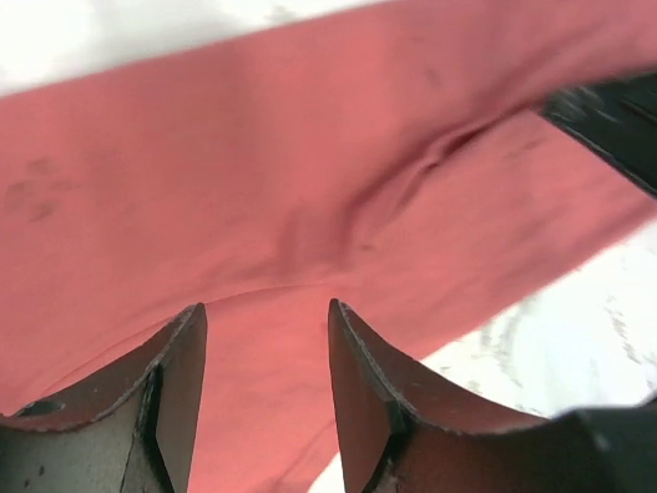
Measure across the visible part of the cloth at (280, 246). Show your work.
True size: about 25.6 cm
Edge pixels: (230, 41), (332, 455)
Apparent size = sqrt((332 - 230)^2 + (455 - 41)^2) = 426 px
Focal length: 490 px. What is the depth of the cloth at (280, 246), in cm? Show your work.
Distance = focal length * true size / apparent size = 490 * 25.6 / 426 = 29.4 cm
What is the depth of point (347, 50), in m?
0.292
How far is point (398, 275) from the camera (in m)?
0.322
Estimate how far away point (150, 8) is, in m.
0.246
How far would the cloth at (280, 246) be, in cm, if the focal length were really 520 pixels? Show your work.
Distance = focal length * true size / apparent size = 520 * 25.6 / 426 = 31.2 cm
